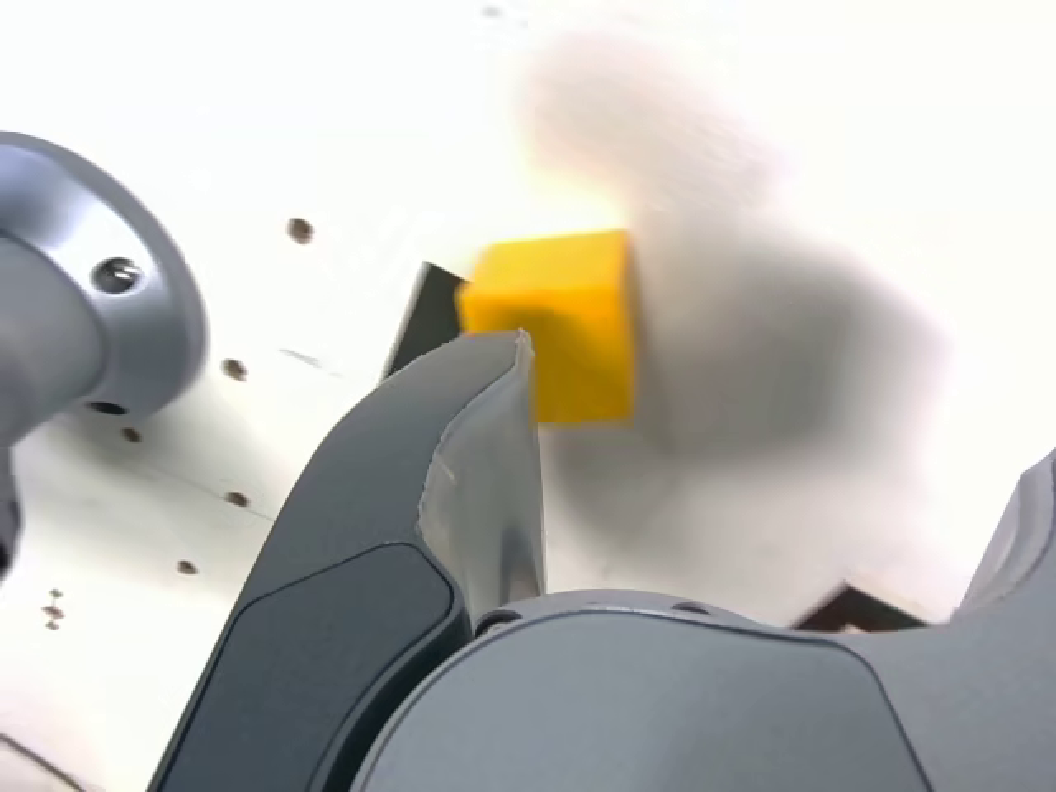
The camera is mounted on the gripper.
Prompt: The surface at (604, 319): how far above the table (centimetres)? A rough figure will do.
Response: approximately 4cm

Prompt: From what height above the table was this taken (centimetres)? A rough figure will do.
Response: approximately 18cm

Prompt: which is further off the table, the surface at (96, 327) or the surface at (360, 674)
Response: the surface at (360, 674)

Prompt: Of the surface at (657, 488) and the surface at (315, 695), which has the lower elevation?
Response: the surface at (657, 488)

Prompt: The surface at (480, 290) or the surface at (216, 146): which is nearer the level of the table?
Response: the surface at (216, 146)

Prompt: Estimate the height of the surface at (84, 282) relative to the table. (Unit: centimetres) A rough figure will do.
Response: approximately 2cm

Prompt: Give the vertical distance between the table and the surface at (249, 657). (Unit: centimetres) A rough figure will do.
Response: approximately 15cm

